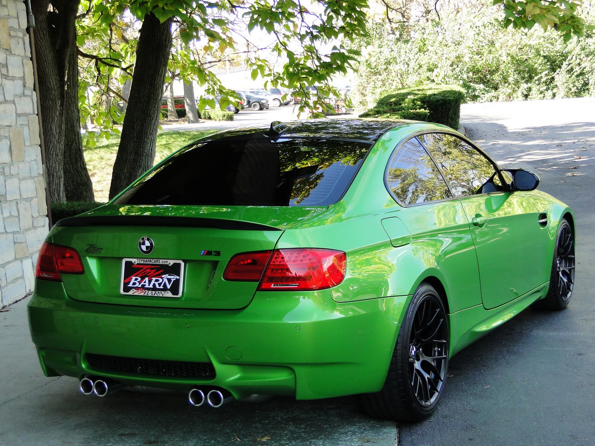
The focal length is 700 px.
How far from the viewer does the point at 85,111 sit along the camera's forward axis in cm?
1291

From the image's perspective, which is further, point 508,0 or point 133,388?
point 508,0

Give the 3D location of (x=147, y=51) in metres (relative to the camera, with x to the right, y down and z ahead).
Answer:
(-2.02, -2.31, 9.39)

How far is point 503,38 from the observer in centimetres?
3409

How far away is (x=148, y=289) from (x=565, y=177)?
453 inches

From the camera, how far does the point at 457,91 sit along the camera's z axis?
18.9m

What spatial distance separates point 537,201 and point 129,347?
3.45 metres

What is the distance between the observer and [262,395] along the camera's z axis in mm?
3547

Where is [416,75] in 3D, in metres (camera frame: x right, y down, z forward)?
(5.48, -6.78, 31.97)

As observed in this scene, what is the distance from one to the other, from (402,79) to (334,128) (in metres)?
28.7

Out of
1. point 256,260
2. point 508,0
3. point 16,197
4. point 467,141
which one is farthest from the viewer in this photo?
point 508,0

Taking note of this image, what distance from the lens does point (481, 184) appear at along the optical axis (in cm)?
480

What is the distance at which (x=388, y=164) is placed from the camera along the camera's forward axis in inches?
153

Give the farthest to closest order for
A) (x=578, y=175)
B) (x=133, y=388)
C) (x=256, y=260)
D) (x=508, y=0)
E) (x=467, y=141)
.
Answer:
(x=578, y=175)
(x=508, y=0)
(x=467, y=141)
(x=133, y=388)
(x=256, y=260)

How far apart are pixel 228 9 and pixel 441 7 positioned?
2532 cm

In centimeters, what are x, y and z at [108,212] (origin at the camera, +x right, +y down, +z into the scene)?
(-98, -5, 363)

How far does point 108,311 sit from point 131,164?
6616 mm

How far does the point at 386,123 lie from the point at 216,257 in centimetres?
179

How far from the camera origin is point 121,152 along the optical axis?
9672 mm

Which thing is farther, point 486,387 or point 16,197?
point 16,197

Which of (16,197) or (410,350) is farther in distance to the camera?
(16,197)

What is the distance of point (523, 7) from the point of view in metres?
7.91

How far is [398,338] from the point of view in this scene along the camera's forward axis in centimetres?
343
